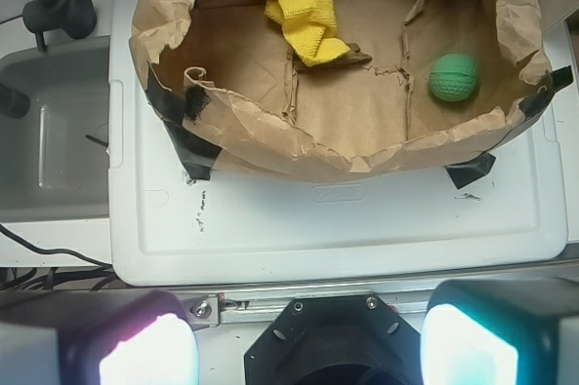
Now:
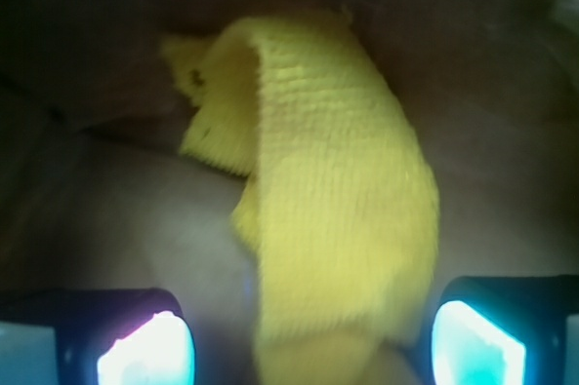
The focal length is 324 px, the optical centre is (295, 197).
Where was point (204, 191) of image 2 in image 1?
[251, 13]
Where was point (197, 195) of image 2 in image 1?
[249, 15]
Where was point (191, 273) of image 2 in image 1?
[256, 41]
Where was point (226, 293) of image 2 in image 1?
[270, 44]
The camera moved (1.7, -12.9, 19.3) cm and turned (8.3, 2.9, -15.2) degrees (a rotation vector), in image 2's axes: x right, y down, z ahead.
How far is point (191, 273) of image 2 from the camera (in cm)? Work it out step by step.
Same point in image 1: (256, 41)
Lens distortion: small
Corrected for the turn = (256, 41) rotated by (-8.3, -2.9, 15.2) degrees = (276, 88)
Shift in y = 88 - 273 = -185 px
Pixels from centre = 88 - 197 = -109 px
Depth = (focal length * move down - pixels from centre * move ahead) / shift = (324 * (-12.9) - (-109) * 19.3) / (-185) = (-4179.6 - (-2103.7)) / (-185) = -2075.9 / (-185) = 11.2 cm
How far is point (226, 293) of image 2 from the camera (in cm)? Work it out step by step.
Same point in image 1: (270, 44)
Lens distortion: small
Corrected for the turn = (270, 44) rotated by (-8.3, -2.9, 15.2) degrees = (288, 94)
Shift in y = 94 - 293 = -199 px
Pixels from centre = 94 - 197 = -103 px
Depth = (focal length * move down - pixels from centre * move ahead) / shift = (324 * (-12.9) - (-103) * 19.3) / (-199) = (-4179.6 - (-1987.9)) / (-199) = -2191.7 / (-199) = 11.0 cm
